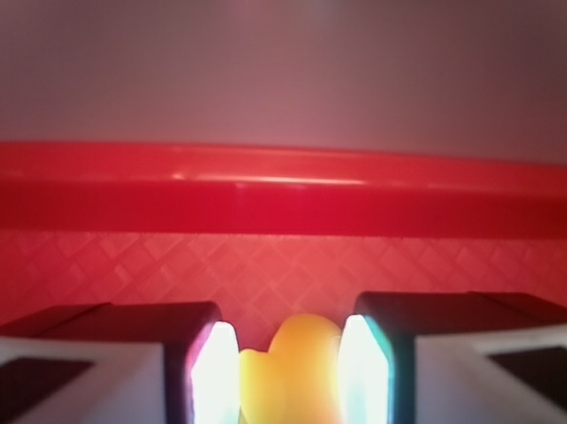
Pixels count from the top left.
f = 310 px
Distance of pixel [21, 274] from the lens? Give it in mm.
about 78 mm
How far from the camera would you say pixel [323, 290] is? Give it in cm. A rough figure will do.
about 9 cm
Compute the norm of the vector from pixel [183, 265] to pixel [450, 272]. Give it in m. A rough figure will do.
about 0.08 m
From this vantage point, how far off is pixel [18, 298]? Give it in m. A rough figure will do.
about 0.08 m
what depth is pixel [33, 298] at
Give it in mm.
about 76 mm
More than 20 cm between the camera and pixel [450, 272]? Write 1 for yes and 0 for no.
0
